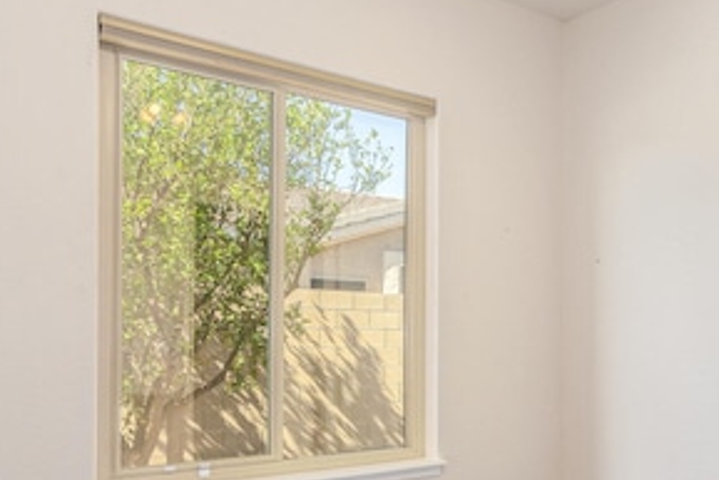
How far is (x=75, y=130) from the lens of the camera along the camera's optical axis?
2987 millimetres

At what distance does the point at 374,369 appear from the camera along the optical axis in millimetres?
3699

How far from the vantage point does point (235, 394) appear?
3.30m

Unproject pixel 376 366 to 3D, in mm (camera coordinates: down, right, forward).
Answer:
(613, 93, 3707)

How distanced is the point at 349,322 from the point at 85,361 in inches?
46.2

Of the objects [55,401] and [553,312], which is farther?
[553,312]

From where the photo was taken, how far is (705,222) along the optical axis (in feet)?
10.9

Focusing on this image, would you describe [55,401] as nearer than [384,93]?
Yes

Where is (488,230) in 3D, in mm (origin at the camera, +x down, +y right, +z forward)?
(-48, 667, 3915)

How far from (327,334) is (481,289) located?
0.82 m

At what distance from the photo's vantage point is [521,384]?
392 centimetres

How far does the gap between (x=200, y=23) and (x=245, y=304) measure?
1.10 m

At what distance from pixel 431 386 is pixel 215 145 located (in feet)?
4.76

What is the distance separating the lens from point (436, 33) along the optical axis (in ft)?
12.7

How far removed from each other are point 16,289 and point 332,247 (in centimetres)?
129

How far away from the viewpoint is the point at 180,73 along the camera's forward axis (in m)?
3.34

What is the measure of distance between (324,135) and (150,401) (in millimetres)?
1382

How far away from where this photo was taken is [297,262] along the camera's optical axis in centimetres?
353

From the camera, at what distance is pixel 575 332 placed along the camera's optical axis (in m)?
3.99

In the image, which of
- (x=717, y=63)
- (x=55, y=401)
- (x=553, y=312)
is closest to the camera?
(x=55, y=401)

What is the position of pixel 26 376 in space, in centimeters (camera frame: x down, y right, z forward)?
(48, -109, 280)

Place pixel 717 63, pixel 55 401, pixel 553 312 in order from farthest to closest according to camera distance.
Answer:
1. pixel 553 312
2. pixel 717 63
3. pixel 55 401

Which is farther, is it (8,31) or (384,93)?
(384,93)
